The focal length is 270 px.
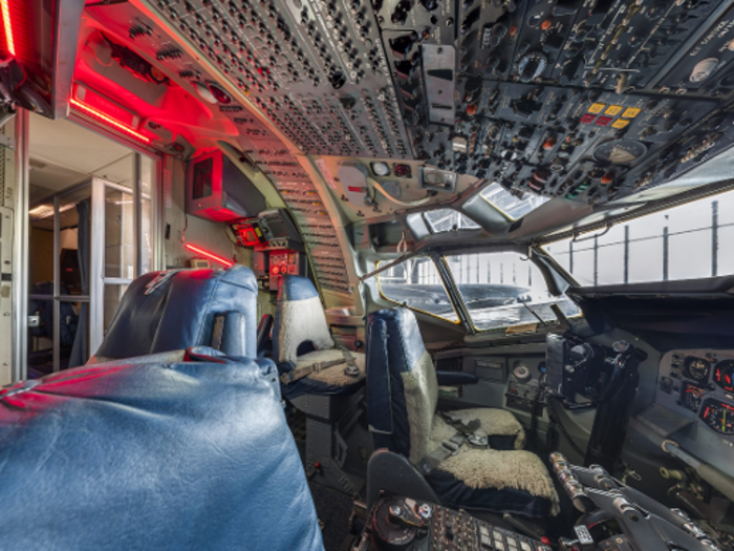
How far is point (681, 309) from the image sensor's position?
1308mm

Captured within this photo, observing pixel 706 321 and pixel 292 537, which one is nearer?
pixel 292 537

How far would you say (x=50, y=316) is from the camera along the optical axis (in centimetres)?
361

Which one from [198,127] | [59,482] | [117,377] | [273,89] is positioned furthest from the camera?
[198,127]

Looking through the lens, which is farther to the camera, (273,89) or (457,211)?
(457,211)

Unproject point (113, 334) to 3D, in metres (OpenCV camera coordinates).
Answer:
(-1.04, 0.24, 1.10)

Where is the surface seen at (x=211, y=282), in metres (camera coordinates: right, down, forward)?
(-0.60, 0.03, 1.04)

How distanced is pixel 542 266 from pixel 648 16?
7.07 feet

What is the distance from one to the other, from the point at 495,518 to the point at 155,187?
4151 millimetres

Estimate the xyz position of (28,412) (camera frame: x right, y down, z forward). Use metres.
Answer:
(-0.42, 0.17, 0.34)

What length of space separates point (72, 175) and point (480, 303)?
15.4ft

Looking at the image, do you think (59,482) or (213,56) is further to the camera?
(213,56)

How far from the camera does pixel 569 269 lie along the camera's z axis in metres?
2.40

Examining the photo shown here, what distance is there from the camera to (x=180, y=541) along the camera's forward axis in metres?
0.35

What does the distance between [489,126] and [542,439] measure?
2.39 metres

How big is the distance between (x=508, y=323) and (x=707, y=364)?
1.49m

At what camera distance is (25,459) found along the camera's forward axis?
28 cm

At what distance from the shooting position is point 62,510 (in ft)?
0.93

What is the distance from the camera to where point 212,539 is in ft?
1.23

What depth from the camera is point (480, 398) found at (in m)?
2.56

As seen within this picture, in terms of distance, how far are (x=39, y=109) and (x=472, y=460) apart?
2.61m

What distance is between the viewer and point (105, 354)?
1.06 m

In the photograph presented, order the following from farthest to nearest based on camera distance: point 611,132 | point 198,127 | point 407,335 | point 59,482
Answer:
point 198,127 → point 407,335 → point 611,132 → point 59,482
